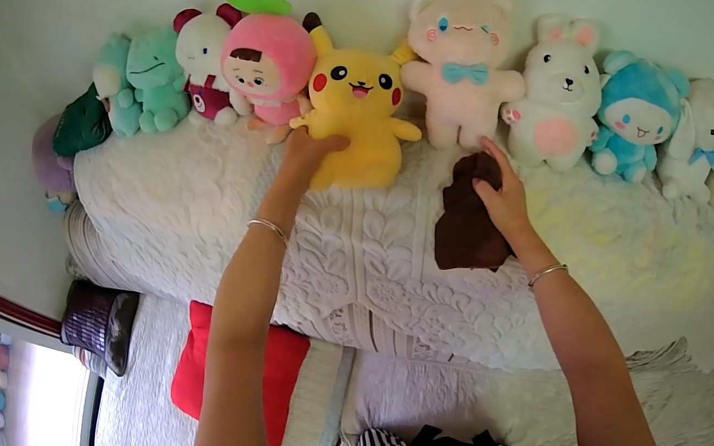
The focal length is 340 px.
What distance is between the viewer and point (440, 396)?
80.6cm

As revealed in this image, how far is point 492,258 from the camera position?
477mm

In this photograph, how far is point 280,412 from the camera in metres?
0.77

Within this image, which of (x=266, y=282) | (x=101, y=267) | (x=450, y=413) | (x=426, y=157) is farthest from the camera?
(x=101, y=267)

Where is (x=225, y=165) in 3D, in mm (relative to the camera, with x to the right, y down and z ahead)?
(-234, -104, 562)

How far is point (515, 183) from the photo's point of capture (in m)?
0.43

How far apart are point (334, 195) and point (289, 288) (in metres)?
0.24

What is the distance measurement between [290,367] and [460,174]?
0.67 m

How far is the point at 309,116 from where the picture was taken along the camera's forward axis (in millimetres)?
474

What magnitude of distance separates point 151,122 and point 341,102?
0.42m

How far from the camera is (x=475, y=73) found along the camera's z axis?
39.6 centimetres

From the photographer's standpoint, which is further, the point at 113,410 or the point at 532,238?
the point at 113,410

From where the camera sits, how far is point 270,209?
0.42 metres

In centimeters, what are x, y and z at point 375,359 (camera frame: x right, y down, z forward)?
(4.9, 38.1, 87.9)

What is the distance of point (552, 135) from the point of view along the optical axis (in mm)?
429

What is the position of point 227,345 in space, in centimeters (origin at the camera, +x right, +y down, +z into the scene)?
(-13.6, 12.6, 31.3)

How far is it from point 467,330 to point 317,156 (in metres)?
0.46

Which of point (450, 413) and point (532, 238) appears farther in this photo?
point (450, 413)

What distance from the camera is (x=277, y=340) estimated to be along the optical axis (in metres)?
0.82

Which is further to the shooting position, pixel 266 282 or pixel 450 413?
pixel 450 413

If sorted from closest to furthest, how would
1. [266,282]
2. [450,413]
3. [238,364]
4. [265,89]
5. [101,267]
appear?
1. [238,364]
2. [266,282]
3. [265,89]
4. [450,413]
5. [101,267]

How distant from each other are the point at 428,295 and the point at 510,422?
54.2cm

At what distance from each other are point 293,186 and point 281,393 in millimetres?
623
